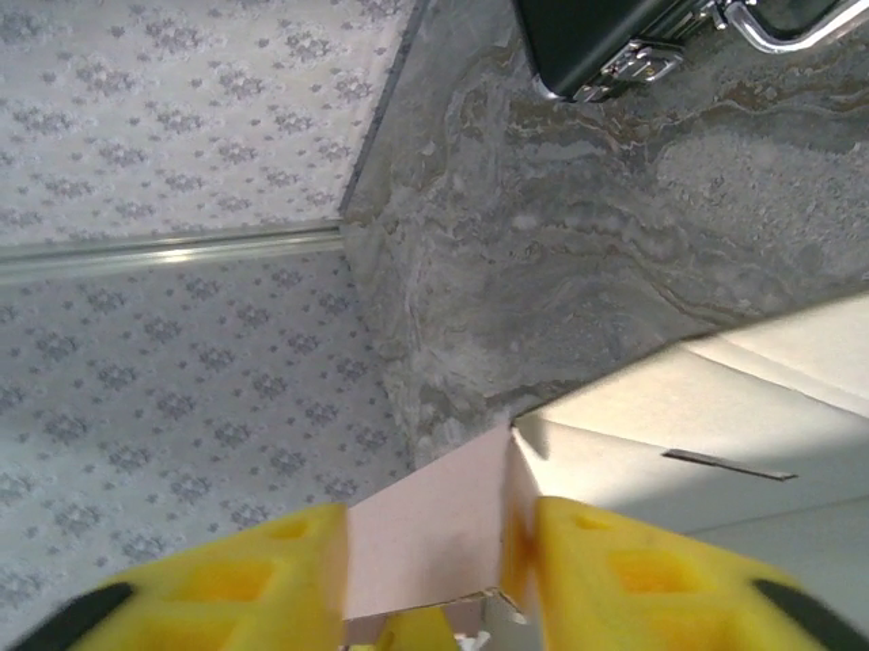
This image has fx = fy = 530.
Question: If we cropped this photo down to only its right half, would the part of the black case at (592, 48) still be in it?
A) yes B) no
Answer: A)

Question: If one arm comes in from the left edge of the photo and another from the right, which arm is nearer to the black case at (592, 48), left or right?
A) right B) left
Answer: A)

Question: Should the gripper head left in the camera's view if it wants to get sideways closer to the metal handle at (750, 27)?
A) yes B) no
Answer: B)

